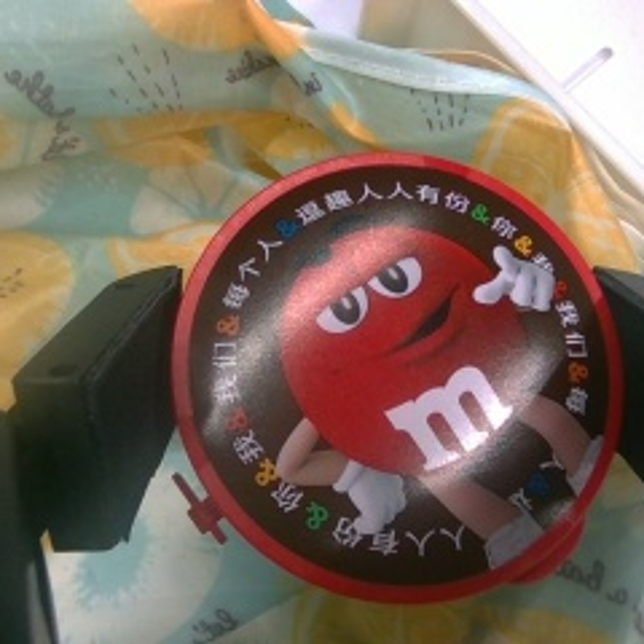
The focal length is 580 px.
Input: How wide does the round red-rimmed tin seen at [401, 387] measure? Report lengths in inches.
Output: 2.6
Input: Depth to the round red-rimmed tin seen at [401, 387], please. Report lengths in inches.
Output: 3.4
